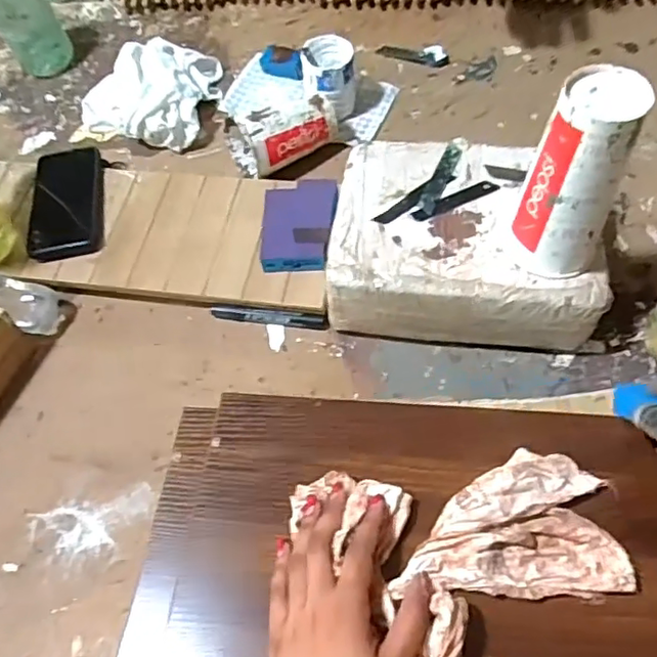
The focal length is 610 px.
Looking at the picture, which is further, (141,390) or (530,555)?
(141,390)

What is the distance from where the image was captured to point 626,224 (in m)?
0.763

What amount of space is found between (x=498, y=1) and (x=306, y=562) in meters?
0.928

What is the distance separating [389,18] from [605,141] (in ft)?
2.234

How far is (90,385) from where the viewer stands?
0.680 m

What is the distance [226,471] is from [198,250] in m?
0.299

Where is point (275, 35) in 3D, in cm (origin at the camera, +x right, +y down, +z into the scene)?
(-8.7, -48.2, 100.4)

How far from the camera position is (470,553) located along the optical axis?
0.462 metres

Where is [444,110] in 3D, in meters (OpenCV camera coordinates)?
(0.168, -0.315, 0.881)

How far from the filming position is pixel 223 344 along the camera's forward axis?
700 mm

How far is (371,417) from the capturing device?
58.1 centimetres

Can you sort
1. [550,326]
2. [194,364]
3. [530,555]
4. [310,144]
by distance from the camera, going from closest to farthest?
[530,555] → [550,326] → [194,364] → [310,144]

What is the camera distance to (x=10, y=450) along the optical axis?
0.644 metres

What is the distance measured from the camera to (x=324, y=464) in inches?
21.57

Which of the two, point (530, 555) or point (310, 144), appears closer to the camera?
point (530, 555)

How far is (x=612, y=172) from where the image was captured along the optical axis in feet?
1.585

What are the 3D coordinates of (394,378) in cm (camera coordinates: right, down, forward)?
(7.1, 5.3, 65.7)

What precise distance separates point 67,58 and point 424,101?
580mm

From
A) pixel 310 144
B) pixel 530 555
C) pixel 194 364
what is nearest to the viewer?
pixel 530 555

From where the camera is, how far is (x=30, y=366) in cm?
71.6

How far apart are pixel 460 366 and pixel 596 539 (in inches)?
9.23

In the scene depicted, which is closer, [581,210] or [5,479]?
[581,210]

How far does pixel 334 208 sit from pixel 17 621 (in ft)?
1.644
